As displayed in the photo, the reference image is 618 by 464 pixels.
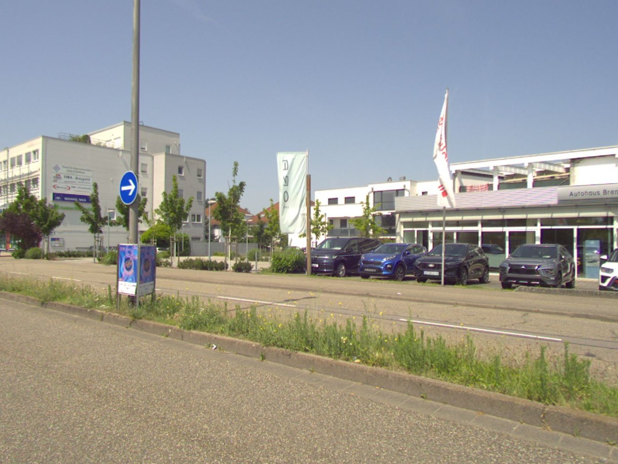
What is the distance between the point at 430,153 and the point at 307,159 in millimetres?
7767

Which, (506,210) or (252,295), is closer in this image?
(252,295)

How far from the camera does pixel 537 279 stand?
49.6 feet

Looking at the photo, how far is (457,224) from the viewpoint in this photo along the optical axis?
3031 centimetres

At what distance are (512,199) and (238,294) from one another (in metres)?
16.2

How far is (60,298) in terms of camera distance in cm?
931

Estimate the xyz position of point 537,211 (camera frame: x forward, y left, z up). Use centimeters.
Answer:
(2284, -1141, 102)

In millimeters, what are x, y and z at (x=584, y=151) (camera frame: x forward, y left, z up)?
(25773, -15450, 4374)

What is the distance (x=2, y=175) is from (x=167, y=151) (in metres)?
23.1

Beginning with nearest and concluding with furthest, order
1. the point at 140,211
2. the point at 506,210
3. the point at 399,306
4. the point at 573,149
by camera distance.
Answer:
1. the point at 399,306
2. the point at 506,210
3. the point at 573,149
4. the point at 140,211

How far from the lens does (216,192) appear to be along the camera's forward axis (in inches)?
925

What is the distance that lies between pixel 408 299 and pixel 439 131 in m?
6.14

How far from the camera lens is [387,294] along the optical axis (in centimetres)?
1379

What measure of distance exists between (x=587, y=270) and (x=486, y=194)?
5830mm

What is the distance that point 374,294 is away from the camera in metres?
14.0

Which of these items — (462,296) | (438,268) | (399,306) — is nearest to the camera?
(399,306)

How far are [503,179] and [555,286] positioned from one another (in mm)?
19885

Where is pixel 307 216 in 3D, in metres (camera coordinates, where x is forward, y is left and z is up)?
(20.30, 0.08, 0.70)

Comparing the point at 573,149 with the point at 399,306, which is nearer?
the point at 399,306

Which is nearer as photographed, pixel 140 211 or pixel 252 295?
pixel 252 295

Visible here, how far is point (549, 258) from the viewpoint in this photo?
52.0ft

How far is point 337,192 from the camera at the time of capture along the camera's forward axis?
6126cm

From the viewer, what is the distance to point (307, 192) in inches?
799
